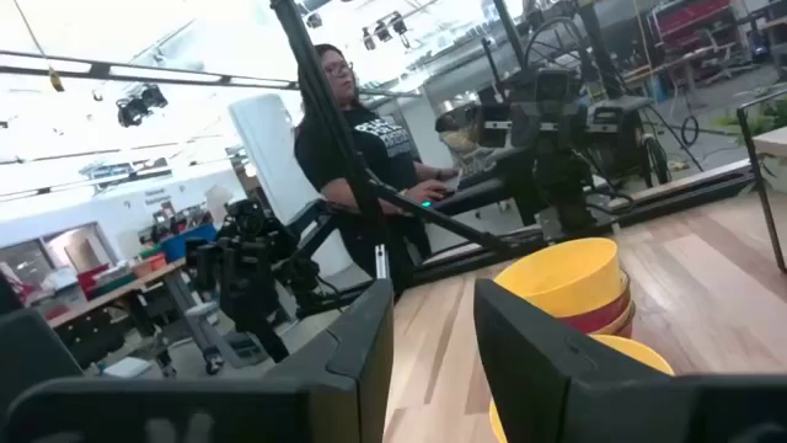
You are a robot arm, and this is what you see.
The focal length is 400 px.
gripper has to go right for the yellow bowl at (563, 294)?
yes
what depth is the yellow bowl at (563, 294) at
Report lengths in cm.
32.2 centimeters
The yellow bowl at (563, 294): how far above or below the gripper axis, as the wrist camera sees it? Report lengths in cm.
down by 11.0 centimeters
